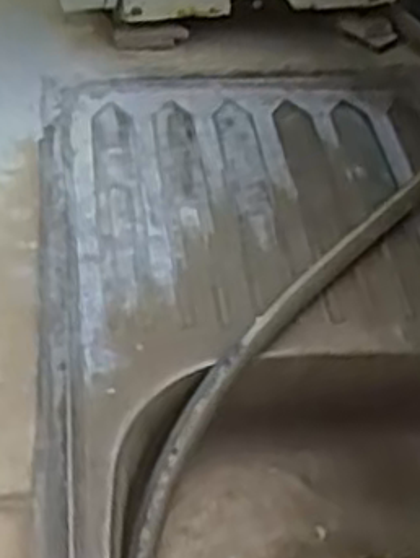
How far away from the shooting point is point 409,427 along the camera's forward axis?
0.768 metres

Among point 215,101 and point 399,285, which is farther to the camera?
point 215,101

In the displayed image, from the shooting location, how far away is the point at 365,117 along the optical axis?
0.936 metres

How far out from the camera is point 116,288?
0.763 meters

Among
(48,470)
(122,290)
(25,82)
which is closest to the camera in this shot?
(48,470)

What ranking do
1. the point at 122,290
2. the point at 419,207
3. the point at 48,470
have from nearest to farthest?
the point at 48,470 → the point at 122,290 → the point at 419,207

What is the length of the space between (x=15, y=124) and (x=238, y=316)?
0.280 meters

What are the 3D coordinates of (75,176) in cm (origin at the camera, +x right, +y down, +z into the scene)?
(-11.1, -8.5, 84.4)

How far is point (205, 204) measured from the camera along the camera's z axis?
839 millimetres

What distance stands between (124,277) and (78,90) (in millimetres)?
239

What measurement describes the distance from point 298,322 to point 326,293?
1.42 inches

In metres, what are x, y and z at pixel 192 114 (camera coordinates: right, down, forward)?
(-0.015, -0.149, 0.921)

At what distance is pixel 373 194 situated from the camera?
841mm

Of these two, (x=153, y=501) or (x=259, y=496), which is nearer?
(x=153, y=501)

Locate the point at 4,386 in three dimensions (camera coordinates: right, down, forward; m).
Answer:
(-0.135, 0.070, 0.687)

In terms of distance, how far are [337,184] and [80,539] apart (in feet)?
1.231

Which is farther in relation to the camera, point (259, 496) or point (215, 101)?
point (215, 101)

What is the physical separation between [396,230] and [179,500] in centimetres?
26.5

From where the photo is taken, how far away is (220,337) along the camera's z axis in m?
0.735

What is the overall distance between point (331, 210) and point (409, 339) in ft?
0.420

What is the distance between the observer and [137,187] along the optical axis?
0.841 meters

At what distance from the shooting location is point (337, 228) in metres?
0.807

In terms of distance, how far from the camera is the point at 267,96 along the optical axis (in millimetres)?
946
